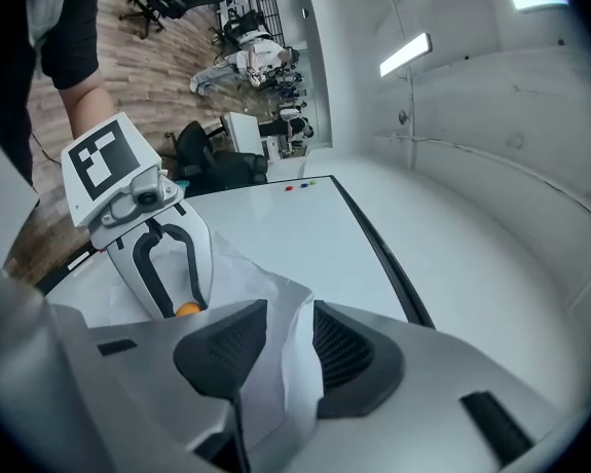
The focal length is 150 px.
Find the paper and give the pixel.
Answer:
(282,303)

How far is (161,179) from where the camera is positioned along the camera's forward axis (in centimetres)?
11.3

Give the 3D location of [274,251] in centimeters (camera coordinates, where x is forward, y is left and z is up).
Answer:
(22.9, 3.1, -2.2)

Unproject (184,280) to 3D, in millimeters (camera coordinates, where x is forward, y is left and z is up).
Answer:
(195, 161, -66)

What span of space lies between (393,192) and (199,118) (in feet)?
9.802

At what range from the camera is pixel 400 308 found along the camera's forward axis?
0.117 meters

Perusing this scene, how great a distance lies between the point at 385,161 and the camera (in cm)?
247.0

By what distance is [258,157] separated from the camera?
177.9 cm

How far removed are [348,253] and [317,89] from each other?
17.856 feet

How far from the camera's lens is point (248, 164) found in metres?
1.566

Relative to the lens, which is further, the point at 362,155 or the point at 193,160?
the point at 362,155

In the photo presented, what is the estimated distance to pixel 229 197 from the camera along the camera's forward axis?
0.608 m

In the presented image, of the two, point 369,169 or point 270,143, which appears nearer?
point 369,169

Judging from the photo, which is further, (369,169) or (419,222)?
(369,169)

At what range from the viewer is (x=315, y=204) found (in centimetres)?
38.1

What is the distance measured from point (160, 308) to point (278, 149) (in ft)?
14.981

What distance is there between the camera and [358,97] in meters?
2.672

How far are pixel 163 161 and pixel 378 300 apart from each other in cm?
224.9
